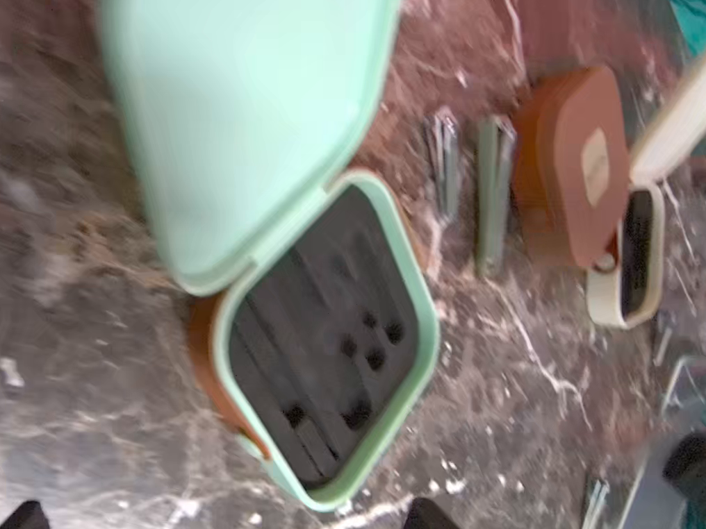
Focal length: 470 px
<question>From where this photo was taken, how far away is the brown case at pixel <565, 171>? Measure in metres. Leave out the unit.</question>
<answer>0.327</answer>
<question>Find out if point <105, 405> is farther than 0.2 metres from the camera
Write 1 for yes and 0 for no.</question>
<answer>0</answer>
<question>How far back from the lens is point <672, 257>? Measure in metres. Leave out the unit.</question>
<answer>0.618</answer>
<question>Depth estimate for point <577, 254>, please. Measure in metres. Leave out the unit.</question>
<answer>0.346</answer>
